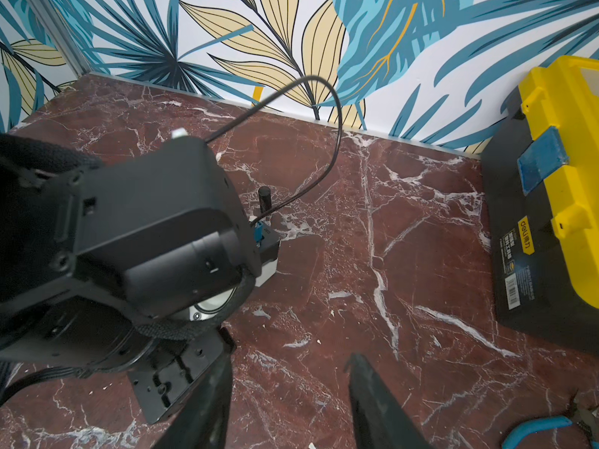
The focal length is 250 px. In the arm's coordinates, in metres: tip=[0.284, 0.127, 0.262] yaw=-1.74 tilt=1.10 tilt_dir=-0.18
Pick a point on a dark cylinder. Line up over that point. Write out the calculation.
Dark cylinder: pixel (263, 191)
Going straight down, the gripper lands at: (285, 405)
Gap right in the image: about -0.039 m
Gap up in the image: about 0.262 m
Image right, in the arm's axes = (cos(yaw), sin(yaw)) = (cos(-1.74), sin(-1.74)) = (-0.168, -0.986)
Image up, in the arm's axes = (-sin(yaw), cos(yaw)) = (0.986, -0.168)
Move = gap right * image right + gap up * image up = -0.039 * (-0.168, -0.986) + 0.262 * (0.986, -0.168) = (0.265, -0.006) m
New position = tip + move = (0.284, 0.127) + (0.265, -0.006) = (0.549, 0.121) m
Length of the move = sqrt(0.265^2 + (-0.006)^2) = 0.265 m
Lined up before moving (within 0.02 m)? 0.265 >= 0.02, so no
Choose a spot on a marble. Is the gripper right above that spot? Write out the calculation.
Marble: pixel (379, 287)
Going straight down, the gripper lands at: (285, 405)
Gap right in the image: about 0.136 m
Gap up in the image: about 0.135 m
Image right, in the arm's axes = (cos(yaw), sin(yaw)) = (cos(-1.74), sin(-1.74)) = (-0.168, -0.986)
Image up, in the arm's axes = (-sin(yaw), cos(yaw)) = (0.986, -0.168)
Move = gap right * image right + gap up * image up = 0.136 * (-0.168, -0.986) + 0.135 * (0.986, -0.168) = (0.110, -0.157) m
New position = tip + move = (0.284, 0.127) + (0.110, -0.157) = (0.394, -0.030) m
Length of the move = sqrt(0.110^2 + (-0.157)^2) = 0.192 m
Lined up (within 0.02 m)? 0.192 >= 0.02, so no
